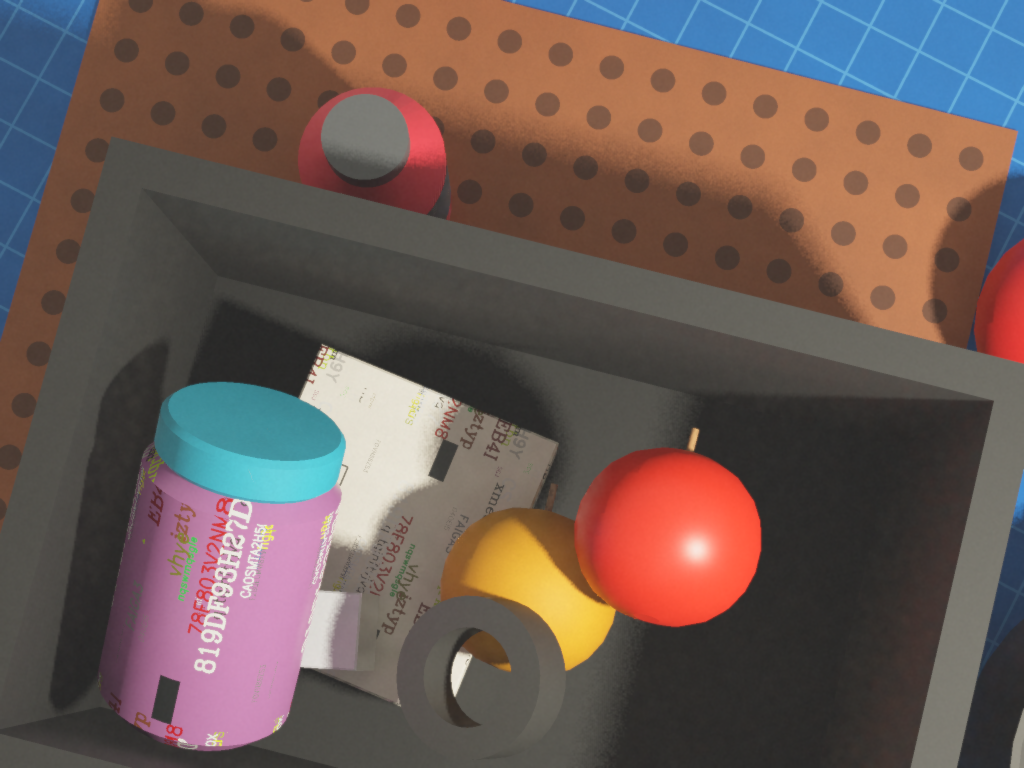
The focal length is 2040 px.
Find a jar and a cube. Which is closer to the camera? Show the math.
Jar: pixel (221, 565), depth ≈ 63.2 cm
Cube: pixel (342, 632), depth ≈ 70.0 cm
Compare the depths: 63.2 < 70.0
Answer: jar
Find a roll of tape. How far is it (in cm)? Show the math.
Pixel: (434, 675)
Endpoints: (396, 678), (565, 678)
Size in pixels = 565 - 396 = 169 px
Actual size ≈ 5.6 cm
Depth = focal length · actual size / size in pixels = 2040 · 5.6 / 169 = 67.6 cm
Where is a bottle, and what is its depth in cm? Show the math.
Pixel: (377, 151)
Endpoints: (306, 126), (446, 161)
Size in pixels = √((446 - 306)² + (161 - 126)²) = 144 px
Actual size ≈ 5.2 cm
Depth = focal length · actual size / size in pixels = 2040 · 5.2 / 144 = 73.7 cm
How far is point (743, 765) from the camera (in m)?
0.783
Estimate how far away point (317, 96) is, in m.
0.816
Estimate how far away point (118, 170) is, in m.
0.639
